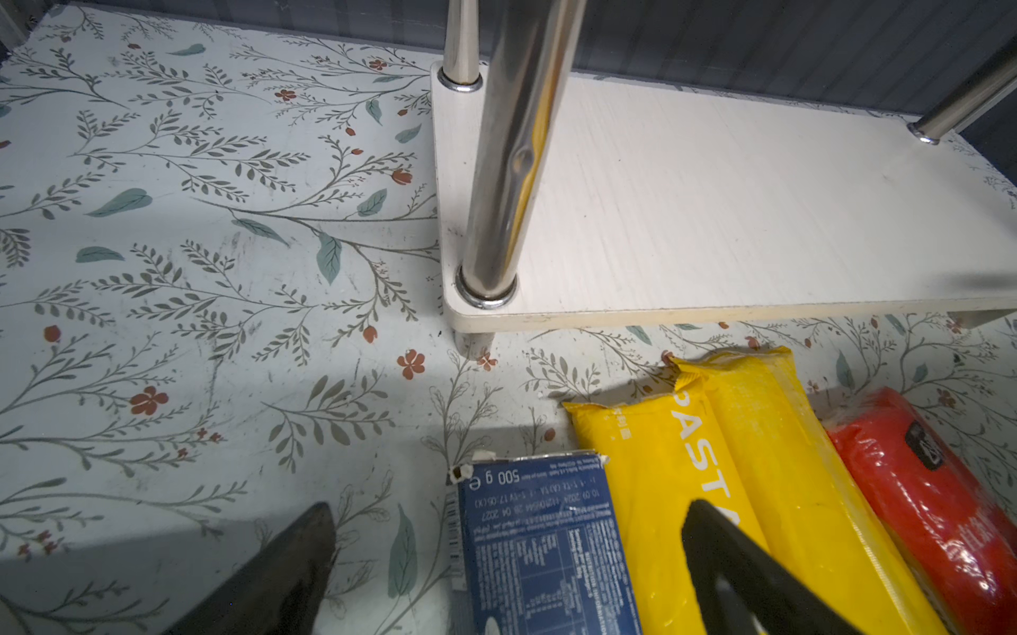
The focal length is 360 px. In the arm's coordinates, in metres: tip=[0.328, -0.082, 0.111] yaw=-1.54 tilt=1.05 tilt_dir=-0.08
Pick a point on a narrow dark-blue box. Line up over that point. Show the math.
Narrow dark-blue box: at (538, 556)
Going straight down, the gripper lands at: (480, 533)
Error right in the picture ≈ 0.025 m
Error up in the picture ≈ -0.008 m
Picture right, in the arm's axes = (cos(yaw), sin(yaw)) = (cos(-1.54), sin(-1.54)) = (0.031, -1.000)
Picture up, in the arm's axes = (-sin(yaw), cos(yaw)) = (1.000, 0.031)
Move = error right * picture right + error up * picture up = 0.025 * (0.031, -1.000) + (-0.008) * (1.000, 0.031) = (-0.007, -0.025) m
Goal = tip + move = (0.328, -0.082) + (-0.007, -0.025) = (0.321, -0.107) m
Distance to move = sqrt((-0.007)^2 + (-0.025)^2) = 0.026 m
Already lined up (within 0.02 m)? 0.026 >= 0.02, so no
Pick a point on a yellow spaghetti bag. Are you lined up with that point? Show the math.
Yellow spaghetti bag: at (828, 538)
Going straight down, the gripper lands at: (480, 533)
Error right in the picture ≈ 0.178 m
Error up in the picture ≈ -0.001 m
Picture right, in the arm's axes = (cos(yaw), sin(yaw)) = (cos(-1.54), sin(-1.54)) = (0.031, -1.000)
Picture up, in the arm's axes = (-sin(yaw), cos(yaw)) = (1.000, 0.031)
Move = error right * picture right + error up * picture up = 0.178 * (0.031, -1.000) + (-0.001) * (1.000, 0.031) = (0.005, -0.178) m
Goal = tip + move = (0.328, -0.082) + (0.005, -0.178) = (0.333, -0.260) m
Distance to move = sqrt(0.005^2 + (-0.178)^2) = 0.178 m
Lined up (within 0.02 m)? 0.178 >= 0.02, so no
